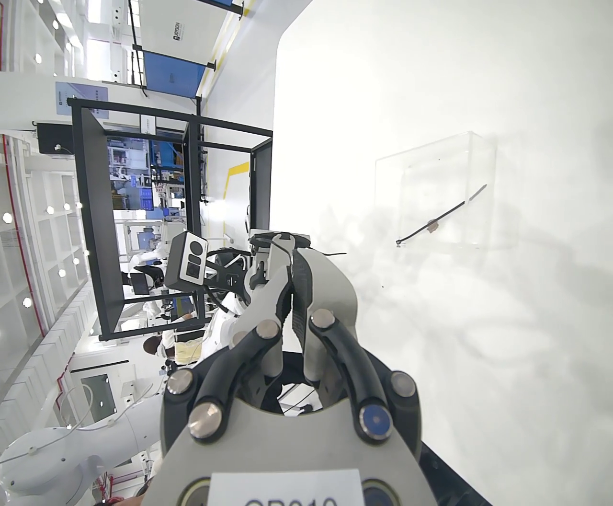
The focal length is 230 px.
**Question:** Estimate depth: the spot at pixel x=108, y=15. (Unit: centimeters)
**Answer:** 301.6

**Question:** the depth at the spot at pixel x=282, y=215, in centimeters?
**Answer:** 54.0

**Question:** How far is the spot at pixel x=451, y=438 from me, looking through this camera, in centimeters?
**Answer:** 22.2

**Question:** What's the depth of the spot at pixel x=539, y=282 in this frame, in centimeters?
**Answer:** 16.2

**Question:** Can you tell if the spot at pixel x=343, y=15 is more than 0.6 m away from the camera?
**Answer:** No.

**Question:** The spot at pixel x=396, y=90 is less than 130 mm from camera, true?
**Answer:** No.

